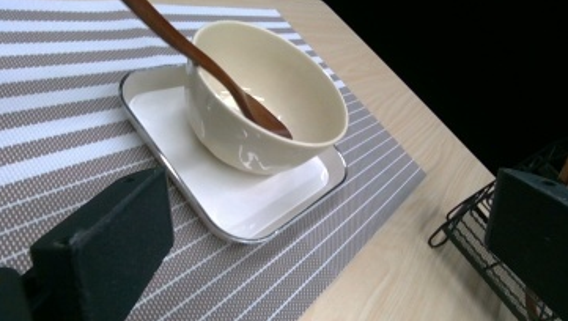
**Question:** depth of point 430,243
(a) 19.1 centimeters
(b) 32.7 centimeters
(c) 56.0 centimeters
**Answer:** b

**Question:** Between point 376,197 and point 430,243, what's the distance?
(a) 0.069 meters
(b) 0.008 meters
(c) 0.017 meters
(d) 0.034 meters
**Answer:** a

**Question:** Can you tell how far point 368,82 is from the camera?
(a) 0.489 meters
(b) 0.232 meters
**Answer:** a

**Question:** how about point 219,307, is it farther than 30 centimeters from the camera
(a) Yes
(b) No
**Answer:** b

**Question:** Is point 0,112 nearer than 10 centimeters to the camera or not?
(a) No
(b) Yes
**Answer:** a

